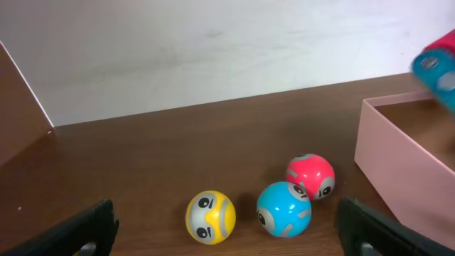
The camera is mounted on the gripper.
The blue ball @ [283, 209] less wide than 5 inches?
Yes
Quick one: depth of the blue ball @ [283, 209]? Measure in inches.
9.2 inches
